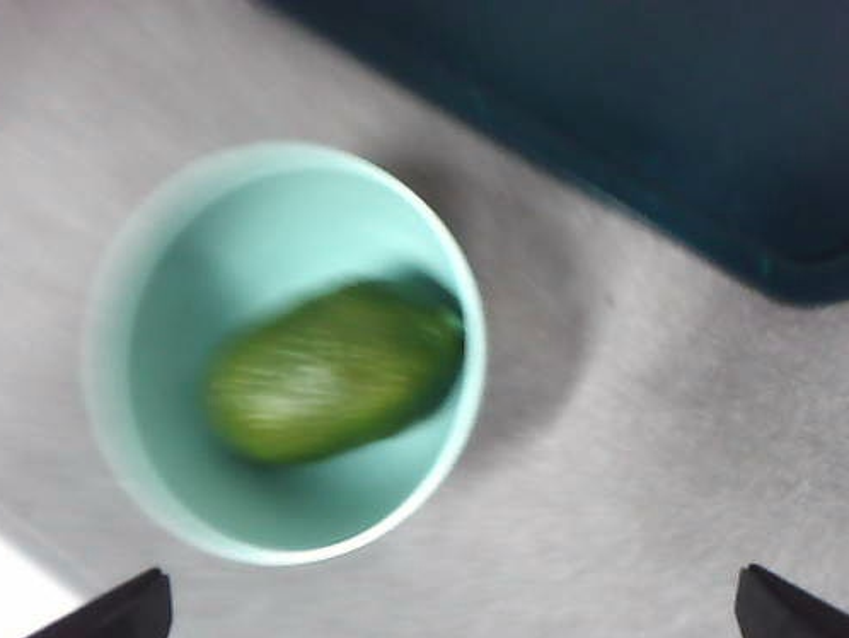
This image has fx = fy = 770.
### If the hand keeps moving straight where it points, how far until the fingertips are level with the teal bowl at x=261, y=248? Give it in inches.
6.2 in or so.

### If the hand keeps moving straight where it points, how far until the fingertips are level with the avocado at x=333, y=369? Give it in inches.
4.5 in or so.

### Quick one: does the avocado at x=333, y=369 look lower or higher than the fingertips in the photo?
The avocado at x=333, y=369 is higher in the photo.

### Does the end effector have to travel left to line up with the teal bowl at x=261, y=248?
yes

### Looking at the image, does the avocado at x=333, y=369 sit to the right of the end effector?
no

